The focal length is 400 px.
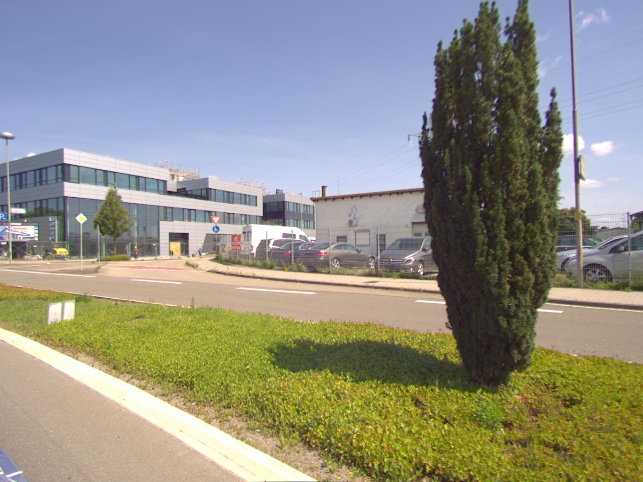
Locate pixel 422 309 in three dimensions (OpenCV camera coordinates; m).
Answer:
(2.18, 1.45, 8.82)

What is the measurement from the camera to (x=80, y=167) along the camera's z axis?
53726mm

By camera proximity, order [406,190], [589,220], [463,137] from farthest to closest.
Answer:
[589,220], [406,190], [463,137]

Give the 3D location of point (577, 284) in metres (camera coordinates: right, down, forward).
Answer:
(7.00, 1.17, 11.39)

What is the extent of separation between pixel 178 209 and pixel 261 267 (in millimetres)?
53214

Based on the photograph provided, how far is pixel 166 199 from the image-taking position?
219 ft

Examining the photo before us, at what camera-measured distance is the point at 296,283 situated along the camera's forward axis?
14938 millimetres

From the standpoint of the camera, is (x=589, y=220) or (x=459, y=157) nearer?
(x=459, y=157)

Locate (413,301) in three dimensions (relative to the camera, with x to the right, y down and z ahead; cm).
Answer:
(226, 146, 1007)

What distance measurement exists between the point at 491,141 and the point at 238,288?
11.5 metres

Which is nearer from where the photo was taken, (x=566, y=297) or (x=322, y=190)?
(x=566, y=297)

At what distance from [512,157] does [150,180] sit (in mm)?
68344

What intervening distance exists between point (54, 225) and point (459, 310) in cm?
5901

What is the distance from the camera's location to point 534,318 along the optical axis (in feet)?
24.7

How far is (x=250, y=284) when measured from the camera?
15031 millimetres

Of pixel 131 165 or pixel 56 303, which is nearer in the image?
pixel 56 303

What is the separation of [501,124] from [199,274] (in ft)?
65.1

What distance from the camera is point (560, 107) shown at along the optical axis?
3354mm

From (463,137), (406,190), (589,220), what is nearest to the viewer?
(463,137)

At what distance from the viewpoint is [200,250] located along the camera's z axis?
64.5 meters

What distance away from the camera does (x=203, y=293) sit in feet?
40.4

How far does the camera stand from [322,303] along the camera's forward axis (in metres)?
10.0

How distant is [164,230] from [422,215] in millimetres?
46504
